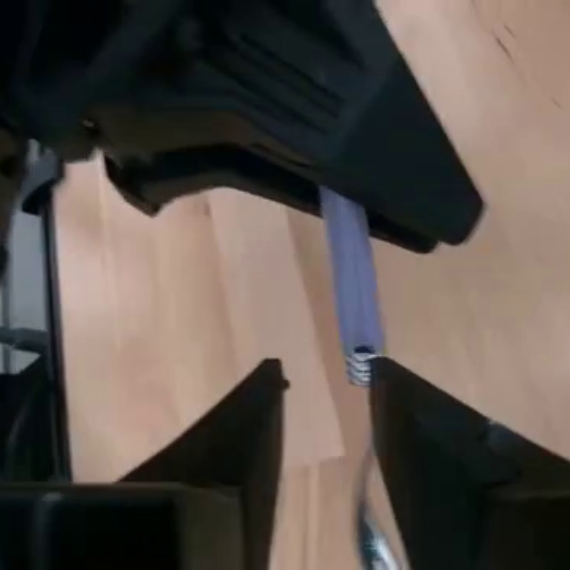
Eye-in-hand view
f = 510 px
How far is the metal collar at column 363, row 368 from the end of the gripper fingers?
I estimate 7 millimeters.
